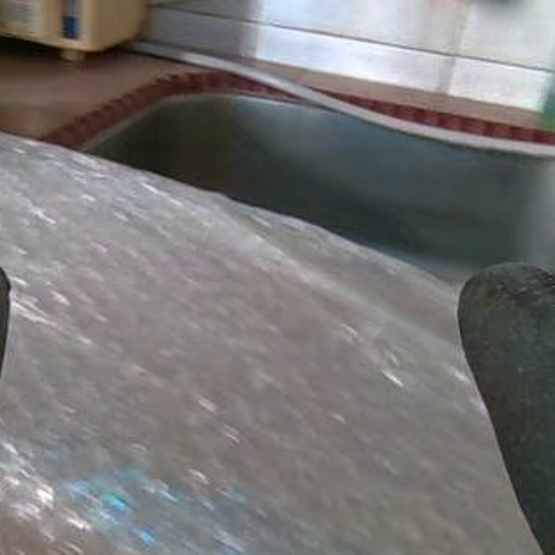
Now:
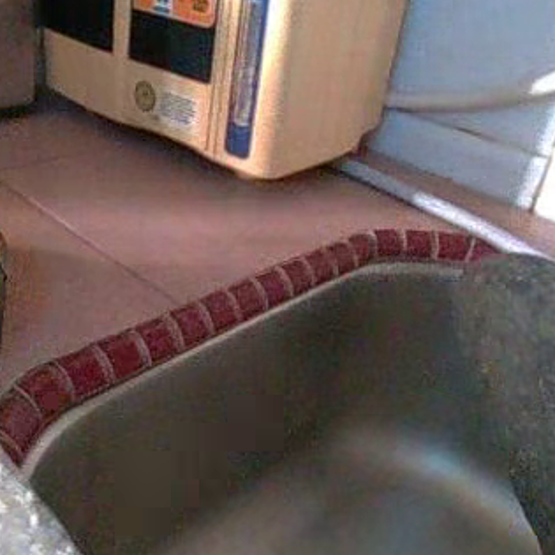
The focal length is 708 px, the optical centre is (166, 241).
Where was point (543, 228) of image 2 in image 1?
[263, 64]
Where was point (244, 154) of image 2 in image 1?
[77, 36]
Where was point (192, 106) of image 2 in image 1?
[32, 9]
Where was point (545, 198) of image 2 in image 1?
[258, 47]
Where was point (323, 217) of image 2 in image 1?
[133, 73]
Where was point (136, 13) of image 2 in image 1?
out of view
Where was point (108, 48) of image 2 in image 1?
out of view
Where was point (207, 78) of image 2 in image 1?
out of view
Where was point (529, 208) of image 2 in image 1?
[250, 56]
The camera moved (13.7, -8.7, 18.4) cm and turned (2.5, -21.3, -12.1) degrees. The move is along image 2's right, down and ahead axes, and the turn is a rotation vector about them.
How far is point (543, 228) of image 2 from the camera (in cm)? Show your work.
Match in image 1: (263, 64)
Lens distortion: small
Without the rotation = (263, 64) rotated by (-2.5, 21.3, 12.1) degrees = (594, 132)
Parallax in y = 132 − 228 = -96 px
Pixels from centre = 132 − 241 = -109 px
Depth = (focal length × move down − pixels from centre × move ahead) / parallax = (708 × (-8.7) − (-109) × 18.4) / (-96) = (-6159.6 − (-2005.6)) / (-96) = -4154 / (-96) = 43.3 cm
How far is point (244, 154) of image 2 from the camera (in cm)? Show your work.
Match in image 1: (77, 36)
Lens distortion: small
Without the rotation = (77, 36) rotated by (-2.5, 21.3, 12.1) degrees = (385, 77)
Parallax in x = 385 − 244 = 141 px
Pixels from centre = 385 − 166 = 219 px
Depth = (focal length × move right − pixels from centre × move ahead) / parallax = (708 × 13.7 − 219 × 18.4) / 141 = (9699.6 − 4029.6) / 141 = 5670 / 141 = 40.2 cm
